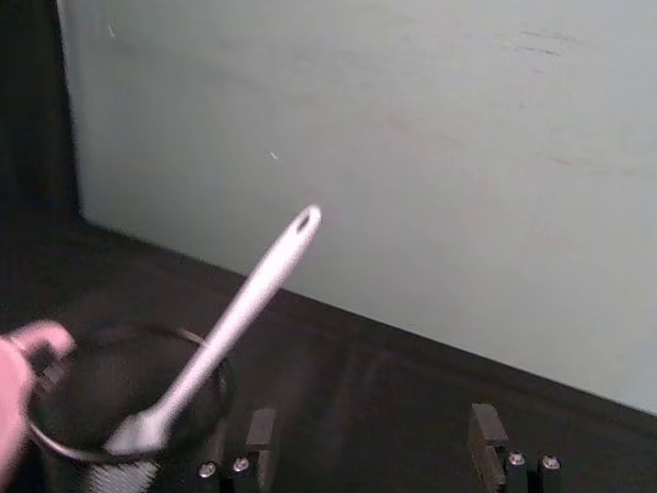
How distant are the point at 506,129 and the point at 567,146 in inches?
3.29

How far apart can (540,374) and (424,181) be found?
0.38 metres

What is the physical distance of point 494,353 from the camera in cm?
79.6

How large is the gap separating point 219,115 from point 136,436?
65.1 centimetres

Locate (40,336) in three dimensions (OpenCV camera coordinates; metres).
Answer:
(-0.170, 0.053, 0.286)

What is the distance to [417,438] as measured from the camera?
35.3 cm

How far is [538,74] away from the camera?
618 mm

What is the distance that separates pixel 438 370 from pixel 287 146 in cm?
48.4

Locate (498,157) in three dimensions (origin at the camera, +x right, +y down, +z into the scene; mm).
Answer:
(242, -127, 676)

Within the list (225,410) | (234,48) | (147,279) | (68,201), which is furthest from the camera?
(68,201)

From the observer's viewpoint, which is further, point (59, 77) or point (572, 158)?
point (59, 77)

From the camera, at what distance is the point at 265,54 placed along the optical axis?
2.422 ft

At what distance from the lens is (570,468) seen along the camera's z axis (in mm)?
348

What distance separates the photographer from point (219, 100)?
79.6 cm

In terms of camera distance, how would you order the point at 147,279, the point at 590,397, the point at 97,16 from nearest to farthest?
the point at 590,397 < the point at 147,279 < the point at 97,16

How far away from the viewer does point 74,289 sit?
453mm

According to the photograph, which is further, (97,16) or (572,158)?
(97,16)

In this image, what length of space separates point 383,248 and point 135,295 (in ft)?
1.43

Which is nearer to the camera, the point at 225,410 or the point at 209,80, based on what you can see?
the point at 225,410

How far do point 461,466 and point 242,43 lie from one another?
0.66 metres

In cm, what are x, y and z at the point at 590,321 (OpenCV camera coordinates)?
(40.2, 11.6, 71.9)

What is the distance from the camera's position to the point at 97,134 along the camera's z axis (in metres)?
0.92

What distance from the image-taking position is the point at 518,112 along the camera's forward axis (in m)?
0.65
